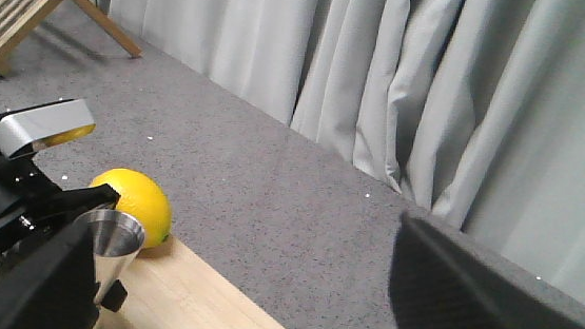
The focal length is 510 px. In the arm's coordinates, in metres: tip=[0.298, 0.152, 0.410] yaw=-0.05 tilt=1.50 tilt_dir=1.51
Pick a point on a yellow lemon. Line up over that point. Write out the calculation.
Yellow lemon: pixel (143, 200)
Going straight down, the gripper lands: below the image
Error right in the image ≈ -0.056 m
Error up in the image ≈ 0.297 m
Image right, in the arm's axes = (cos(yaw), sin(yaw)) = (cos(-0.05), sin(-0.05)) = (0.999, -0.050)
Image up, in the arm's axes = (-sin(yaw), cos(yaw)) = (0.050, 0.999)
Move = error right × image right + error up × image up = -0.056 × (0.999, -0.050) + 0.297 × (0.050, 0.999) = (-0.041, 0.300) m
New position = tip + move = (0.298, 0.152) + (-0.041, 0.300) = (0.257, 0.452) m
Length of the move = √((-0.041)² + 0.300²) = 0.303 m
Lined up before the move (within 0.02 m)? 0.303 ≥ 0.02, so no
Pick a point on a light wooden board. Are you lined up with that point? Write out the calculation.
Light wooden board: pixel (186, 325)
Going straight down, the gripper lands: below the image
Error right in the image ≈ -0.002 m
Error up in the image ≈ 0.223 m
Image right, in the arm's axes = (cos(yaw), sin(yaw)) = (cos(-0.05), sin(-0.05)) = (0.999, -0.050)
Image up, in the arm's axes = (-sin(yaw), cos(yaw)) = (0.050, 0.999)
Move = error right × image right + error up × image up = -0.002 × (0.999, -0.050) + 0.223 × (0.050, 0.999) = (0.009, 0.223) m
New position = tip + move = (0.298, 0.152) + (0.009, 0.223) = (0.307, 0.375) m
Length of the move = √(0.009² + 0.223²) = 0.223 m
Lined up (within 0.02 m)? 0.223 ≥ 0.02, so no
